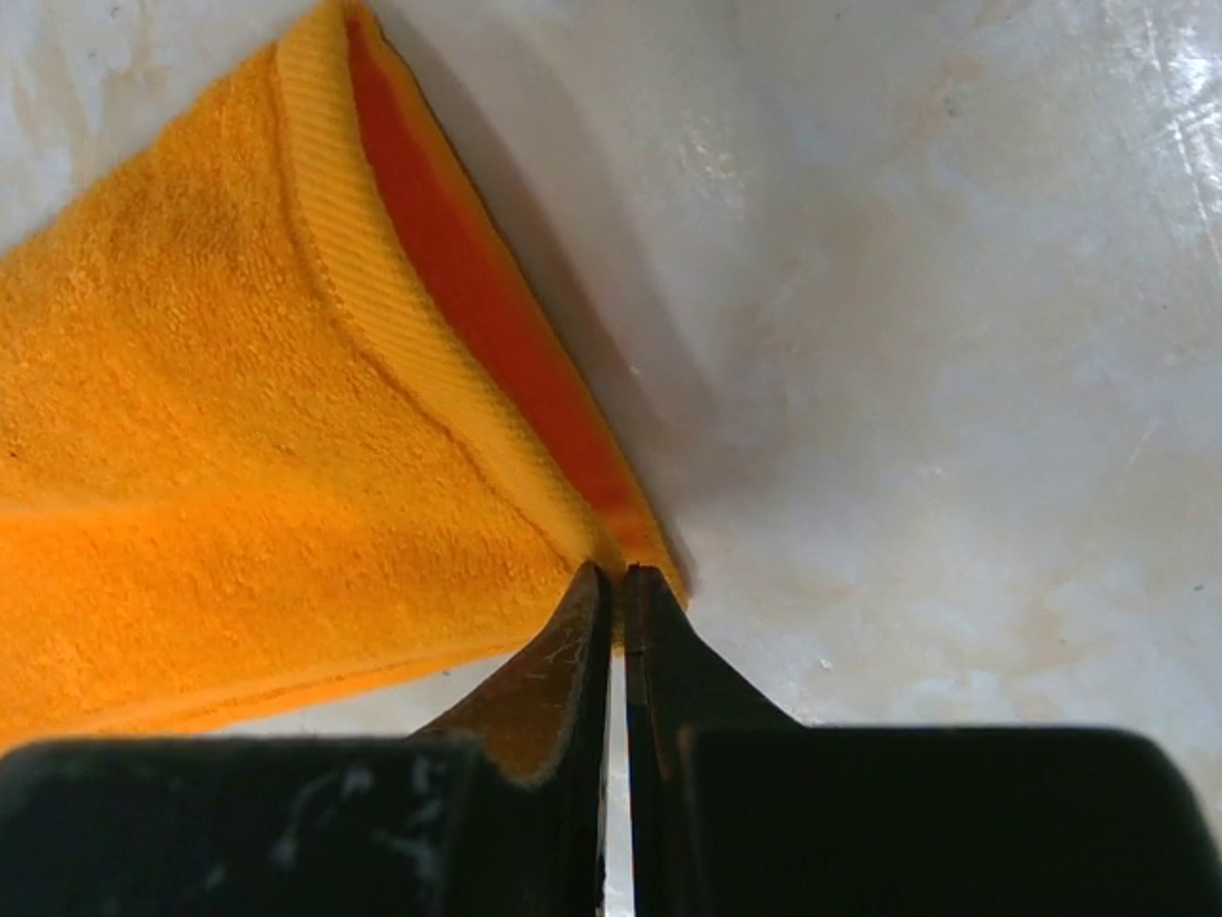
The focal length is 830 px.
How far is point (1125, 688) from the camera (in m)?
0.16
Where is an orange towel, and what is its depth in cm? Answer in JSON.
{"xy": [235, 478], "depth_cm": 17.2}
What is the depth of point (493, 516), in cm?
16.0
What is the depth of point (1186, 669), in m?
0.15
